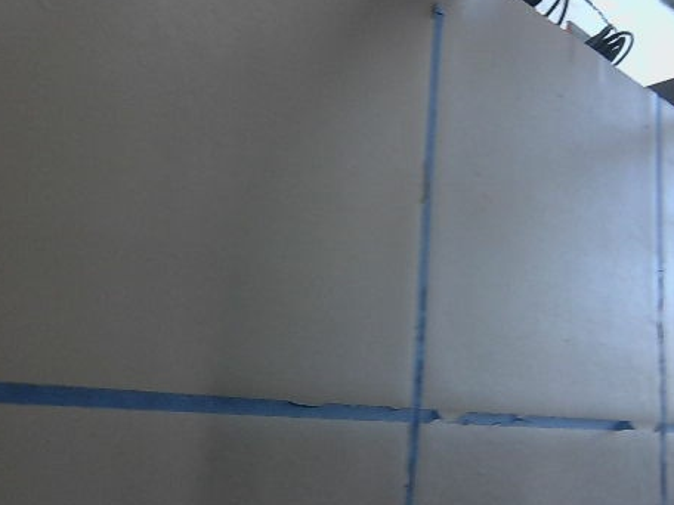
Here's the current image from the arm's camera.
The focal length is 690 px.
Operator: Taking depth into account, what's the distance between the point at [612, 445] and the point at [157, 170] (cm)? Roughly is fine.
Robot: 52
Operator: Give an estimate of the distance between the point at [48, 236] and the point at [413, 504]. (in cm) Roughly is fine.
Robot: 30
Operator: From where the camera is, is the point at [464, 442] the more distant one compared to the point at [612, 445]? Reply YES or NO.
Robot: NO
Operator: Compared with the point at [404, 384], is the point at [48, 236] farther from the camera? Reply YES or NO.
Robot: NO
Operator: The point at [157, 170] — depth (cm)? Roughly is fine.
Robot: 40
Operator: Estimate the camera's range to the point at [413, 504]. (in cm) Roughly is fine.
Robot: 49
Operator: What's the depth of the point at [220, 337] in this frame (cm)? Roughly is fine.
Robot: 41
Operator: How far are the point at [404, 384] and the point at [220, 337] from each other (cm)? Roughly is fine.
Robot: 15
